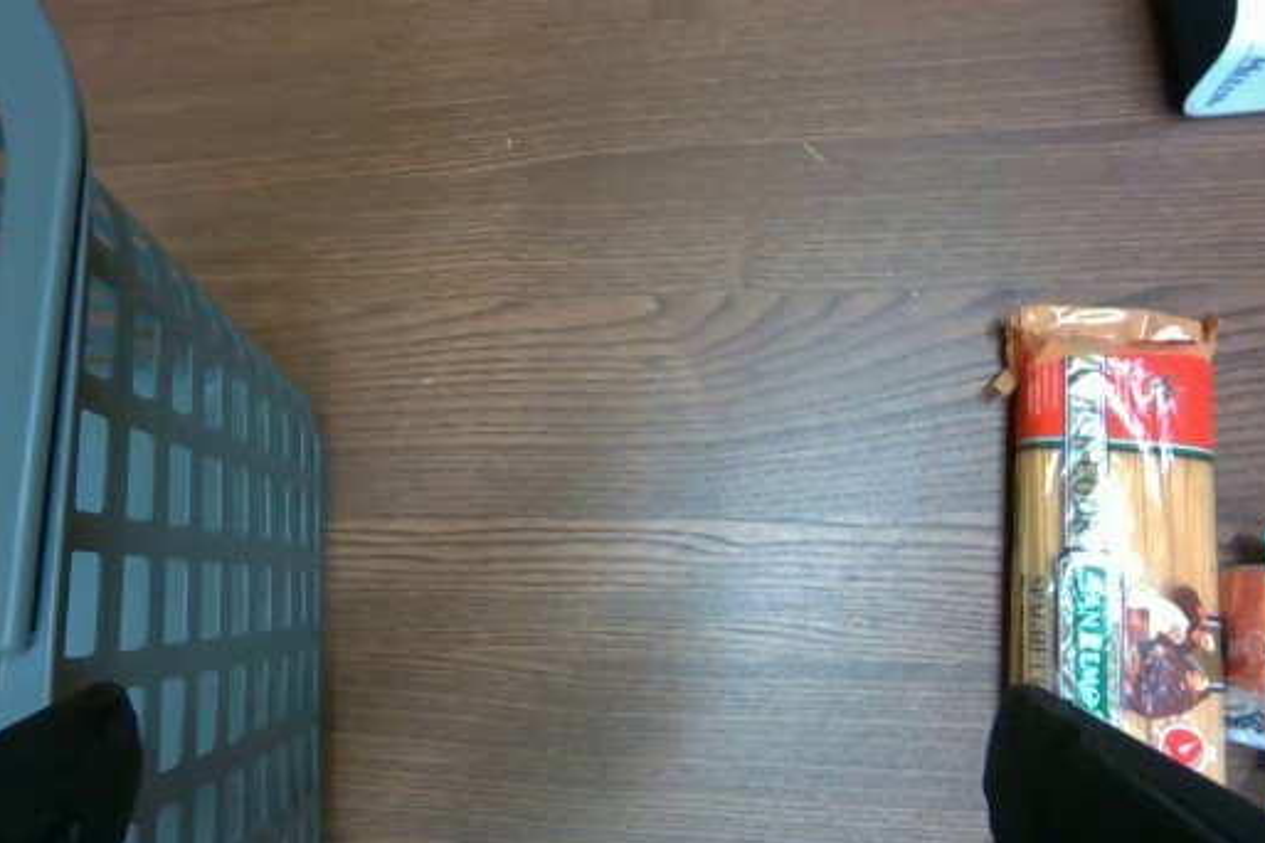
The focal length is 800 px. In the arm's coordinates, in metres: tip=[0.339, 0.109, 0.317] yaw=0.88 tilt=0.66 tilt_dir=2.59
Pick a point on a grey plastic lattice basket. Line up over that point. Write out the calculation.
Grey plastic lattice basket: pixel (40, 457)
Spot straight below the gripper: (616, 638)
Gap right in the picture ~ -0.107 m
Gap up in the picture ~ 0.043 m
Picture right, in the arm's axes = (cos(yaw), sin(yaw)) = (cos(0.88), sin(0.88)) = (0.637, 0.771)
Picture up, in the arm's axes = (-sin(yaw), cos(yaw)) = (-0.771, 0.637)
Move = gap right * picture right + gap up * picture up = -0.107 * (0.637, 0.771) + 0.043 * (-0.771, 0.637) = (-0.101, -0.055) m
Goal = tip + move = (0.339, 0.109) + (-0.101, -0.055) = (0.238, 0.054) m
Length of the move = sqrt((-0.101)**2 + (-0.055)**2) = 0.115 m
Lined up before moving (within 0.02 m)? 0.115 >= 0.02, so no
